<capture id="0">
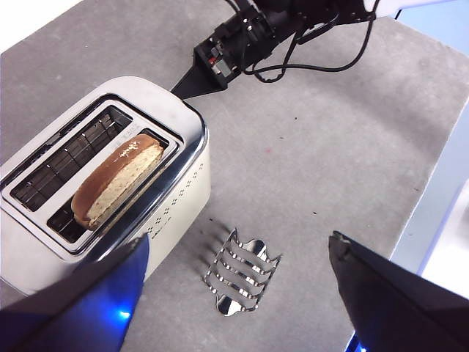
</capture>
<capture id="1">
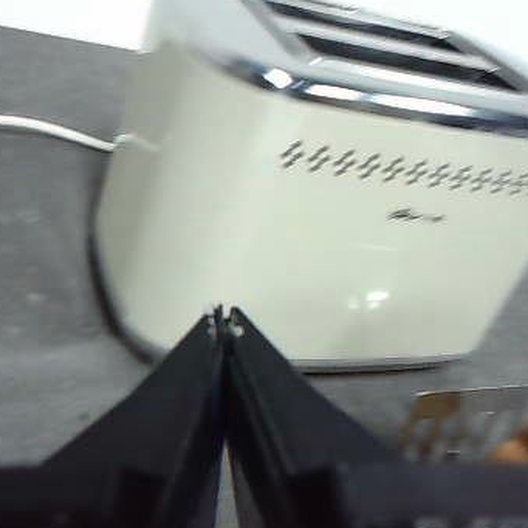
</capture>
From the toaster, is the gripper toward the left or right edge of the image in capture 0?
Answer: right
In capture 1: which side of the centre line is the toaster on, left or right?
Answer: right
